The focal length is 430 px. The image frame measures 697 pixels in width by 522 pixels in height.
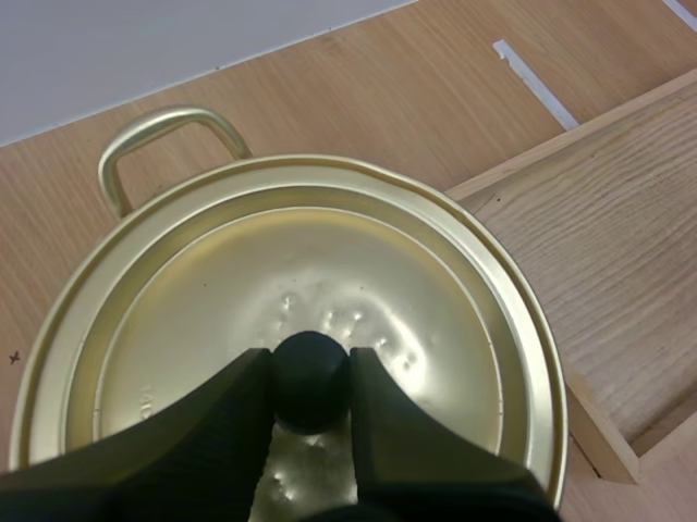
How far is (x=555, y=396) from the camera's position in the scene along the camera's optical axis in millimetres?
141

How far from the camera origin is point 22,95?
24.2 cm

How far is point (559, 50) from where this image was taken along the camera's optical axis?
1.005 feet

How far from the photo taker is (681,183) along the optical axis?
0.864 ft

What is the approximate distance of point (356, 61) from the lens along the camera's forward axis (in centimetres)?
28.1

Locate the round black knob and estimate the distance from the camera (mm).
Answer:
(310, 375), 110 mm

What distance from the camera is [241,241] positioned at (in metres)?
0.148

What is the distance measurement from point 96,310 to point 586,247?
23.9cm

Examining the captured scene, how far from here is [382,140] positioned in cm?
26.1

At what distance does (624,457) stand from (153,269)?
210 millimetres

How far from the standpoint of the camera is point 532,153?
23.9 cm

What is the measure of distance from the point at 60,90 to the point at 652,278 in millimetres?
359

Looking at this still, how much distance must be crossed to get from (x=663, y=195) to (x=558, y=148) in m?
0.079

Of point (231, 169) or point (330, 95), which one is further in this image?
point (330, 95)

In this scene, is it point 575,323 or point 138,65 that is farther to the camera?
point 138,65

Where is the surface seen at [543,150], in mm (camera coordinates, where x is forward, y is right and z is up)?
(241, 107, 63)

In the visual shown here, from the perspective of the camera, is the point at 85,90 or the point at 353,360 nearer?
the point at 353,360

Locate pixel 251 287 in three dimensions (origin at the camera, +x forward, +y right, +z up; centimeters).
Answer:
(14.3, -3.5, -0.9)
